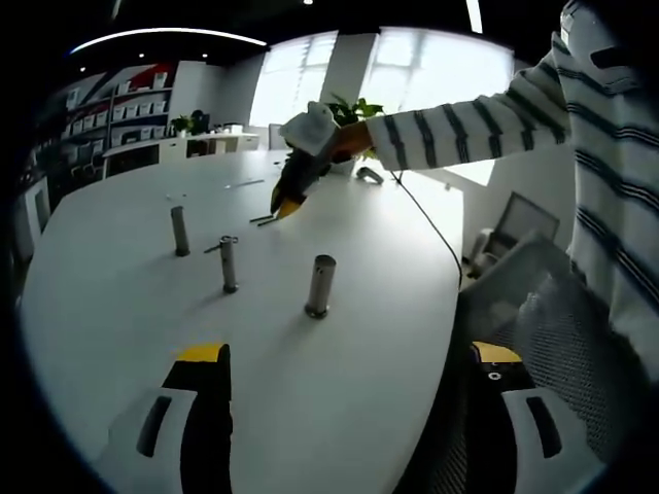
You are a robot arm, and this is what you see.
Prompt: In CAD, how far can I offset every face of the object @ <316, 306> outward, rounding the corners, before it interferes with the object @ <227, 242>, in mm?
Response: 79 millimetres

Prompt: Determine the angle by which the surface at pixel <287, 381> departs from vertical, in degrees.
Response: 90 deg

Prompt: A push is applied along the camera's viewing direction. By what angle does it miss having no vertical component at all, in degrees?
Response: 30 deg

